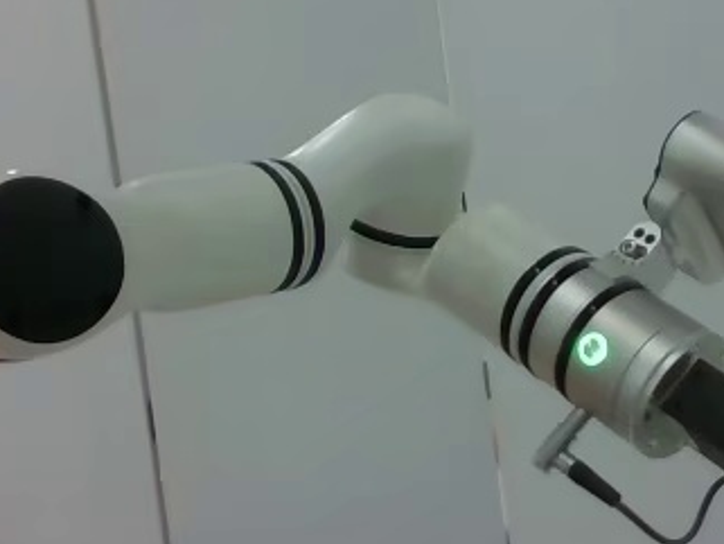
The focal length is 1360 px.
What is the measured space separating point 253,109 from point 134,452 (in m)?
0.41

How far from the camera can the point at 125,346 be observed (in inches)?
62.29

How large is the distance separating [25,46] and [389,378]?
0.56m

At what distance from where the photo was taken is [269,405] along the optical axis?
1.57 metres

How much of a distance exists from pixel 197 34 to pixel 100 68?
117 mm

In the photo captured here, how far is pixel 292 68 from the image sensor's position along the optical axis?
1.56m

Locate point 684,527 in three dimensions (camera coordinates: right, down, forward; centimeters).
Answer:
(36.6, 29.0, 152.7)

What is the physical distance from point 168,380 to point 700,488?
61.9 cm

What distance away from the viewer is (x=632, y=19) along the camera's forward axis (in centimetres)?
147.0

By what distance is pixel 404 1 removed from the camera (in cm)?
153.6

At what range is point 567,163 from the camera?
58.94 inches

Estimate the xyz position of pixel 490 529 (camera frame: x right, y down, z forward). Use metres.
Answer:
(0.147, 0.295, 1.549)

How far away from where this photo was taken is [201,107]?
62.14 inches

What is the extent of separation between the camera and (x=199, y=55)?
62.09 inches

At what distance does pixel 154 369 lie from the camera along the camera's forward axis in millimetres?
1583

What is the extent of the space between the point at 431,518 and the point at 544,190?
0.40m

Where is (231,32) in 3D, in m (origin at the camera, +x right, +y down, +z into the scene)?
(-0.147, -0.270, 1.571)

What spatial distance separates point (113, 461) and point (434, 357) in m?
0.39
